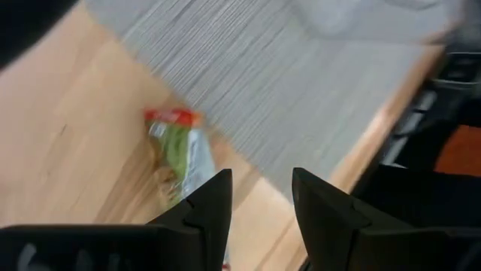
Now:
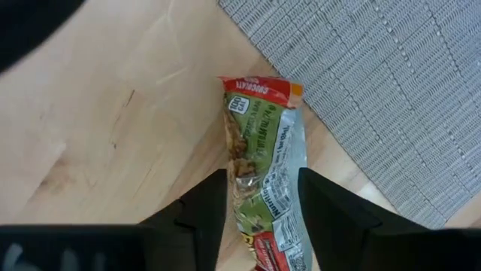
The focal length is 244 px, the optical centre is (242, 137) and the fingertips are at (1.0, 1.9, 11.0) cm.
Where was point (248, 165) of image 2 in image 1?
[169, 172]
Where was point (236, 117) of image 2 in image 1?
[156, 138]
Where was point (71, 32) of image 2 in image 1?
out of view
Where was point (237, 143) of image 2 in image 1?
[159, 157]
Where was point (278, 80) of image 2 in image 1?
[183, 110]
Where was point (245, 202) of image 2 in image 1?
[169, 201]
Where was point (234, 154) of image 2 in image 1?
[157, 166]
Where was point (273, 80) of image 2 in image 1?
[179, 110]
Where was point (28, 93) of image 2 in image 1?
out of view
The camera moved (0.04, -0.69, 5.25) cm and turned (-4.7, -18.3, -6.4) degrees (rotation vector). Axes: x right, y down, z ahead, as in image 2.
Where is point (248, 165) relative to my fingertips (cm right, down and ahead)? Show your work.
In image 1: (169, 172)
Lens distortion: small
With the camera's turn undone = (169, 172) rotated by (4.7, 18.3, 6.4) degrees = (247, 147)
Disparity in y = 147 − 165 = -18 px
Pixels from centre = 147 − 137 = 10 px
Depth = (focal length × move down − pixels from centre × move ahead) ÷ disparity = (244 × (-0.69) − 10 × 5.25) ÷ (-18) = (-168.36 − 52.5) ÷ (-18) = -220.86 ÷ (-18) = 12.3 cm
Right of the camera = (x − centre x) × depth ÷ focal length = (248 − 242) × 12.3 ÷ 244 = 0.3 cm
Down from the camera = (y − centre y) × depth ÷ focal length = (165 − 137) × 12.3 ÷ 244 = 1.4 cm
Offset = (right, down, depth) − fingertips = (0.3, 1.4, 12.3) − (1.0, 1.9, 11.0) = (-0.7, -0.5, 1.3) cm
Between the fingers? maybe
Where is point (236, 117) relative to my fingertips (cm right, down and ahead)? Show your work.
In image 1: (156, 138)
Lens distortion: small
With the camera's turn undone = (156, 138) rotated by (4.7, 18.3, 6.4) degrees = (238, 113)
Disparity in y = 113 − 117 = -4 px, too small to triangulate
Depth ≈ 11.5 cm
Right of the camera = (x − centre x) × depth ÷ focal length = (236 − 242) × 11.5 ÷ 244 = -0.3 cm
Down from the camera = (y − centre y) × depth ÷ focal length = (117 − 137) × 11.5 ÷ 244 = -0.9 cm
Offset = (right, down, depth) − fingertips = (-0.3, -0.9, 11.5) − (1.0, 1.9, 11.0) = (-1.3, -2.8, 0.5) cm
Between the fingers? no
